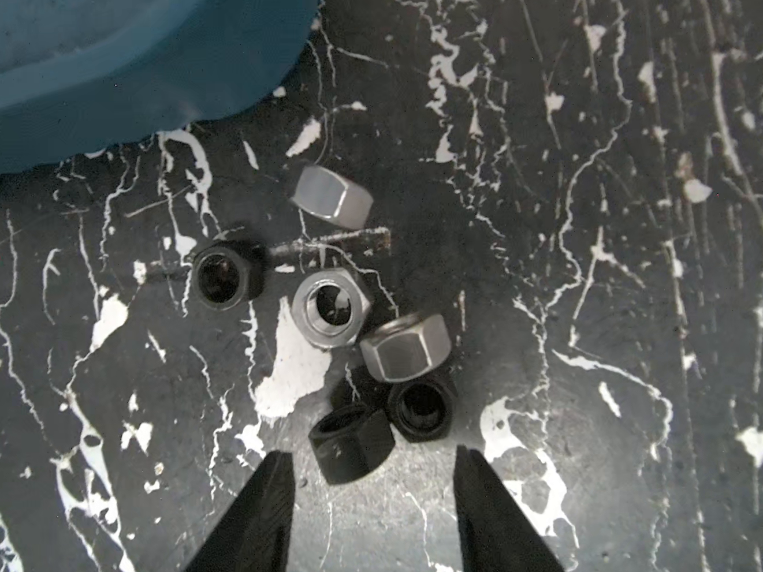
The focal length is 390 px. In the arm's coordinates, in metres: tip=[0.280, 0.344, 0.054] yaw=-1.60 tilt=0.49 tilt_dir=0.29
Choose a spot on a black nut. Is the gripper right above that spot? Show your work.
Black nut: pixel (350, 435)
Where the gripper would land: (390, 426)
Gap right in the picture ≈ -0.010 m
Gap up in the picture ≈ 0.000 m
Picture right, in the arm's axes = (cos(yaw), sin(yaw)) = (cos(-1.60), sin(-1.60)) = (-0.029, -1.000)
Picture up, in the arm's axes = (-sin(yaw), cos(yaw)) = (1.000, -0.029)
Move = gap right · picture right + gap up · picture up = -0.010 · (-0.029, -1.000) + 0.000 · (1.000, -0.029) = (0.000, 0.010) m
Goal = tip + move = (0.280, 0.344) + (0.000, 0.010) = (0.280, 0.354) m
Distance to move = √(0.000² + 0.010²) = 0.010 m
Lined up (within 0.02 m)? 0.010 < 0.02, so yes
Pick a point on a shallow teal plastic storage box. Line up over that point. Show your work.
Shallow teal plastic storage box: pixel (85, 23)
Where the gripper would land: (390, 426)
Gap right in the picture ≈ -0.117 m
Gap up in the picture ≈ 0.128 m
Picture right, in the arm's axes = (cos(yaw), sin(yaw)) = (cos(-1.60), sin(-1.60)) = (-0.029, -1.000)
Picture up, in the arm's axes = (-sin(yaw), cos(yaw)) = (1.000, -0.029)
Move = gap right · picture right + gap up · picture up = -0.117 · (-0.029, -1.000) + 0.128 · (1.000, -0.029) = (0.131, 0.113) m
Goal = tip + move = (0.280, 0.344) + (0.131, 0.113) = (0.411, 0.457) m
Distance to move = √(0.131² + 0.113²) = 0.173 m
Lined up already (within 0.02 m)? 0.173 ≥ 0.02, so no
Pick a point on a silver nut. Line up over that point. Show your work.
Silver nut: pixel (335, 199)
Where the gripper would land: (390, 426)
Gap right in the picture ≈ -0.015 m
Gap up in the picture ≈ 0.064 m
Picture right, in the arm's axes = (cos(yaw), sin(yaw)) = (cos(-1.60), sin(-1.60)) = (-0.029, -1.000)
Picture up, in the arm's axes = (-sin(yaw), cos(yaw)) = (1.000, -0.029)
Move = gap right · picture right + gap up · picture up = -0.015 · (-0.029, -1.000) + 0.064 · (1.000, -0.029) = (0.064, 0.013) m
Goal = tip + move = (0.280, 0.344) + (0.064, 0.013) = (0.344, 0.357) m
Distance to move = √(0.064² + 0.013²) = 0.065 m
Lined up already (within 0.02 m)? 0.065 ≥ 0.02, so no
